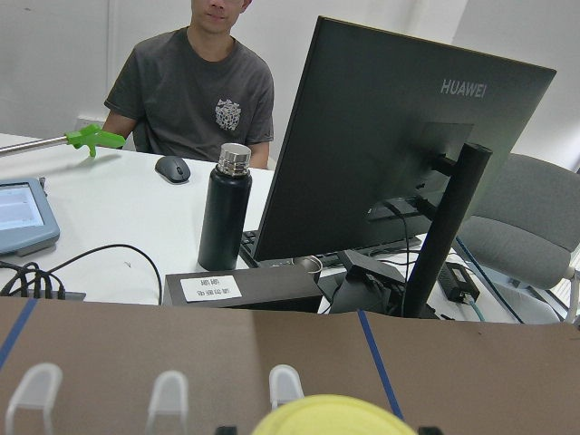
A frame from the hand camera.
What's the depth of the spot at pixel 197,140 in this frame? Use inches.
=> I'd estimate 53.4in.
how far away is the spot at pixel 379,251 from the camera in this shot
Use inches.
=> Estimated at 35.6in.
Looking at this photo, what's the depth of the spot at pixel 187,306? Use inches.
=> Maybe 20.1in.
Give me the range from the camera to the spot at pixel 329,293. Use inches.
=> It's 29.6in away.
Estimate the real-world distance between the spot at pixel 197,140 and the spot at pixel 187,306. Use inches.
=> Estimated: 36.8in.
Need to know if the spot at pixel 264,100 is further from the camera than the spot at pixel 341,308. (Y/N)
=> Y
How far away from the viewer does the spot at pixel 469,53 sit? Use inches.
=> Approximately 21.9in.
